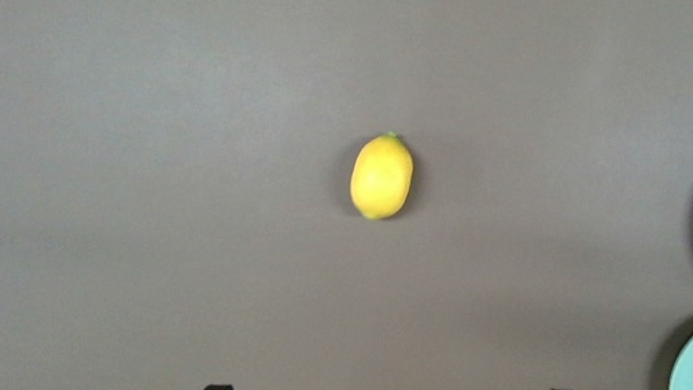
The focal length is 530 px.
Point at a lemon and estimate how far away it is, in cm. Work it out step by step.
Pixel: (383, 166)
Edge pixels: (371, 219), (392, 134)
Size in the image = √((392 − 371)² + (219 − 134)²) = 88 px
Physical size ≈ 9.0 cm
Depth = focal length × physical size ÷ size in the image = 530 × 9.0 ÷ 88 = 54.2 cm
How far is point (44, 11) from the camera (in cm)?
55.9
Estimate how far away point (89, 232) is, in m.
0.583
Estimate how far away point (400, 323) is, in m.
0.607
